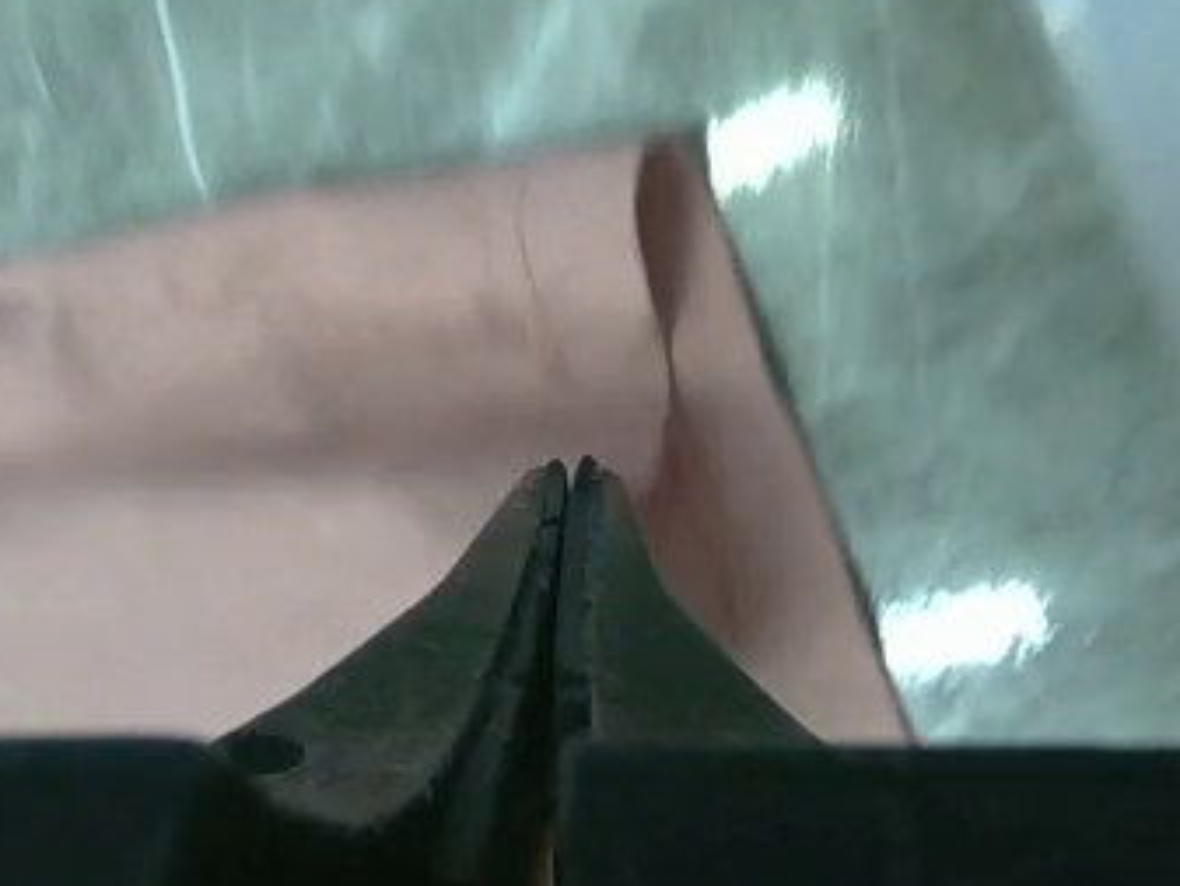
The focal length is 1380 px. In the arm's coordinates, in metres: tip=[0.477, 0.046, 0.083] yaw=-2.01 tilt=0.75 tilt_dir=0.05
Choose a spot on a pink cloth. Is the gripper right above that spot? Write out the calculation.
Pink cloth: at (113, 485)
Going straight down, the gripper lands at: (767, 370)
Gap right in the image: about -0.131 m
Gap up in the image: about -0.036 m
Image right, in the arm's axes = (cos(yaw), sin(yaw)) = (cos(-2.01), sin(-2.01)) = (-0.425, -0.905)
Image up, in the arm's axes = (-sin(yaw), cos(yaw)) = (0.905, -0.425)
Move = gap right * image right + gap up * image up = -0.131 * (-0.425, -0.905) + (-0.036) * (0.905, -0.425) = (0.023, 0.134) m
Goal = tip + move = (0.477, 0.046) + (0.023, 0.134) = (0.500, 0.180) m
Length of the move = sqrt(0.023^2 + 0.134^2) = 0.136 m
Lined up (within 0.02 m)? 0.136 >= 0.02, so no
